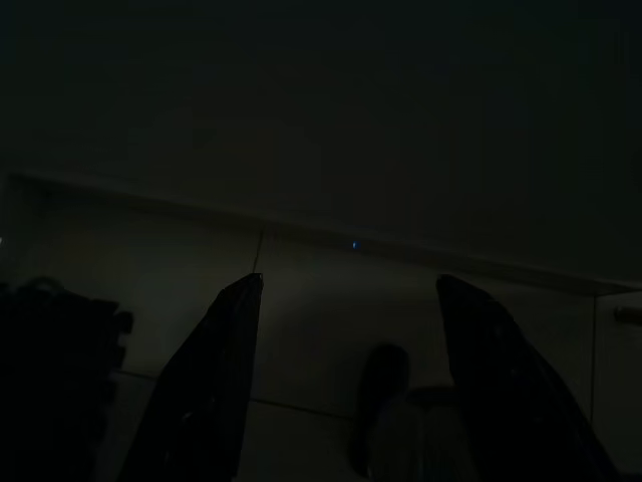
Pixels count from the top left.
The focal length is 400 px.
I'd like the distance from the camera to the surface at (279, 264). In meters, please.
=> 0.628 m
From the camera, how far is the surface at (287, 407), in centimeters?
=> 59.6 cm
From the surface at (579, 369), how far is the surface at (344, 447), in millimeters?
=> 381 mm
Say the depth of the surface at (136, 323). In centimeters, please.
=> 62.9 cm
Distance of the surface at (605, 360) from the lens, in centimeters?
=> 61.6 cm
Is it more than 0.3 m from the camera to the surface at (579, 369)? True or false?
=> true
